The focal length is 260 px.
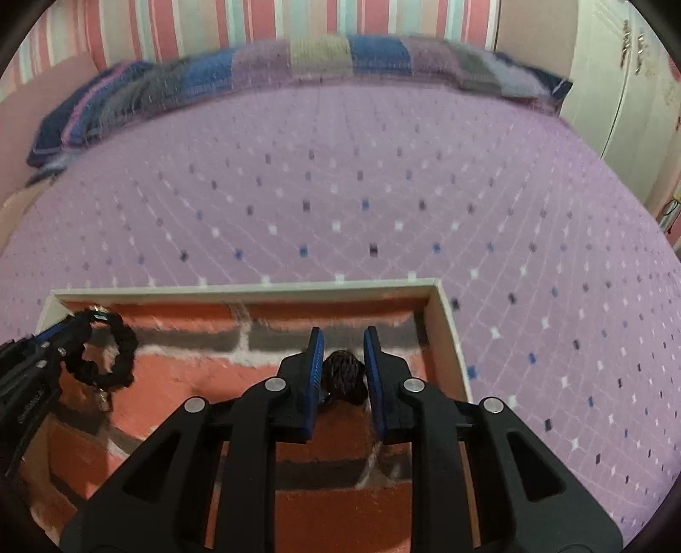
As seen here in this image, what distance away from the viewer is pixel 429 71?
1.803ft

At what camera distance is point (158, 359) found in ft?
0.464

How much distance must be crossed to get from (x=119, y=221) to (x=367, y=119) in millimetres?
389

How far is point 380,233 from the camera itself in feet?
0.688

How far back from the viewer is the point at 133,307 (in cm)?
14.6

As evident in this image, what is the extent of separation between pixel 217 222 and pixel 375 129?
264 millimetres

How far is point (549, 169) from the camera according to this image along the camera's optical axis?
1.010ft

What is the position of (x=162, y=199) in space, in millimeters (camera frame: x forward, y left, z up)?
(250, 209, 84)

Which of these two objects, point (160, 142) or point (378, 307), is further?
point (160, 142)

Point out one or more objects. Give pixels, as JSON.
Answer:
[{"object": "bracelet", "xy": [104, 353]}]

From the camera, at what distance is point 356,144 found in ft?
1.017

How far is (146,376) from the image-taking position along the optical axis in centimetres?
13.3

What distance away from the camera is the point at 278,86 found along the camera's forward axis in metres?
0.547

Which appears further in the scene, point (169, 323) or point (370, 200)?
point (370, 200)

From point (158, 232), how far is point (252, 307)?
15.5 centimetres

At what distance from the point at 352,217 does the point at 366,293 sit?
0.309ft

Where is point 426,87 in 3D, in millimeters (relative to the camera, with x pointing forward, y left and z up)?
(562, -237, 501)

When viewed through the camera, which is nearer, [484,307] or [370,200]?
[484,307]
